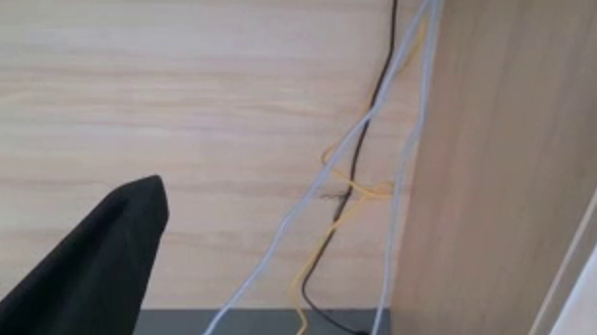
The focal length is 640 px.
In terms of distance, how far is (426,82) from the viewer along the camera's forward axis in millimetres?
840

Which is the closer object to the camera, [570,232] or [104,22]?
[570,232]

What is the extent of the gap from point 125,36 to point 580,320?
2.119 ft

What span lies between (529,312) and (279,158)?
55.2 cm

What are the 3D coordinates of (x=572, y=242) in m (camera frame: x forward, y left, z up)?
(0.386, -0.173, -0.047)

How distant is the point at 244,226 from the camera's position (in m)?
1.058

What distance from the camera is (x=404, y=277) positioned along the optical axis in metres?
0.994

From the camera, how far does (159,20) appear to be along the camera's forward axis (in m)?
0.824

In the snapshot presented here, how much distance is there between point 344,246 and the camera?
42.05 inches

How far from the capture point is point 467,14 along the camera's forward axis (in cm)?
66.0

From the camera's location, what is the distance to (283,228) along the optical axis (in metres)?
1.054

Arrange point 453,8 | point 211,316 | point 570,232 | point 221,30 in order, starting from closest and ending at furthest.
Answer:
point 570,232
point 453,8
point 221,30
point 211,316

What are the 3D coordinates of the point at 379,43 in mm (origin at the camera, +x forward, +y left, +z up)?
(820, -104, 154)

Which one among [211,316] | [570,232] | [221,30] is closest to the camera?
[570,232]

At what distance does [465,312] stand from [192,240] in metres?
0.566

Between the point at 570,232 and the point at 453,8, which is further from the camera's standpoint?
the point at 453,8

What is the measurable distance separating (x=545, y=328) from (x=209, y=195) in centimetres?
66.6

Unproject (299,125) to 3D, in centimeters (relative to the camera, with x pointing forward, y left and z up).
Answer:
(91.4, -0.4, 5.6)

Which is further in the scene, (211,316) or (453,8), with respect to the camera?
(211,316)

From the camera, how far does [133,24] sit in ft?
2.716

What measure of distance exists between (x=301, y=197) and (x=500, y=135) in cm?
50.1

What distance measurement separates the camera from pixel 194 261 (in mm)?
1119

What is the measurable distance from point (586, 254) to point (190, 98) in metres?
0.630
